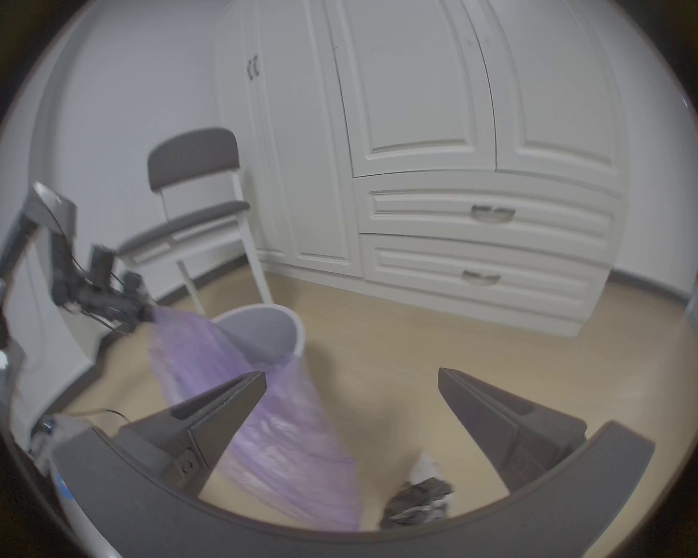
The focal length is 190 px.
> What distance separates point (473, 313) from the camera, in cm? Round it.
54 cm.
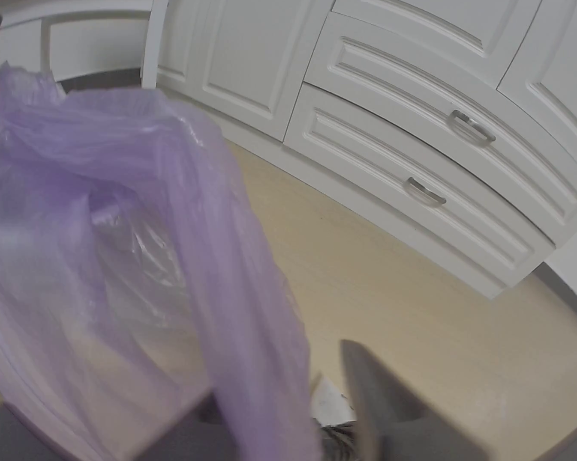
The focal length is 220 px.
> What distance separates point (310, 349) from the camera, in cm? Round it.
31 cm.
